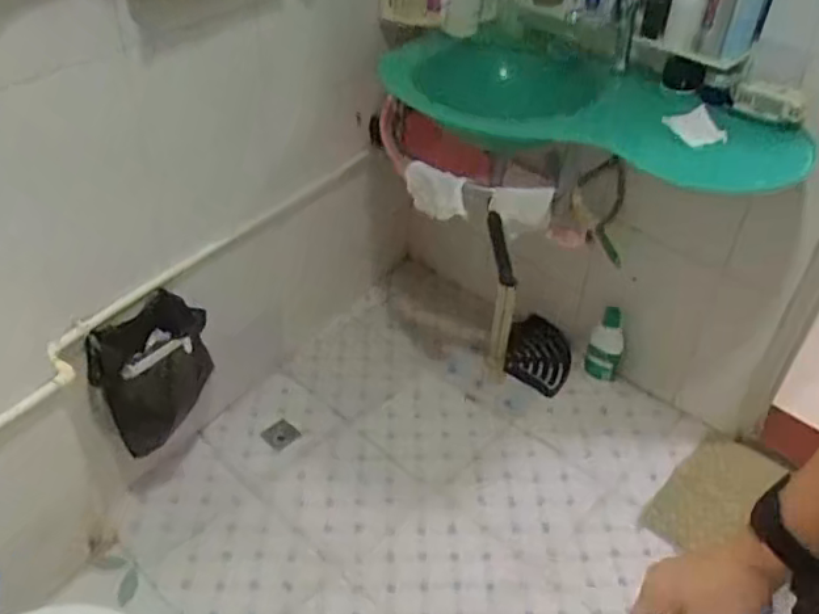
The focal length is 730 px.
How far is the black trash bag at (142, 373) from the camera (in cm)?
146.1
